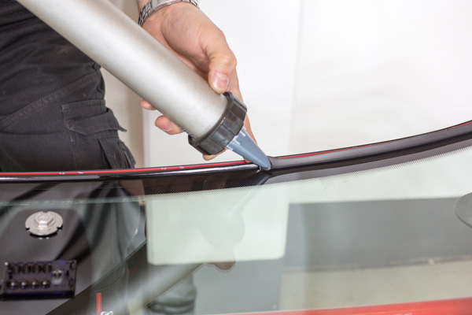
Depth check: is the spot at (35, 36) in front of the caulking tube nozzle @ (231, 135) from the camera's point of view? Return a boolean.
false

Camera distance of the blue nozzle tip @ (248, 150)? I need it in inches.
33 in

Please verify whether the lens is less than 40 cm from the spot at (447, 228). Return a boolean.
false

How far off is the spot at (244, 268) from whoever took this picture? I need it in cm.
76 cm

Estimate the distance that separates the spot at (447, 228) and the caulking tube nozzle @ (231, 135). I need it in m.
0.23 m

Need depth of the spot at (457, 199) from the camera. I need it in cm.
84 cm

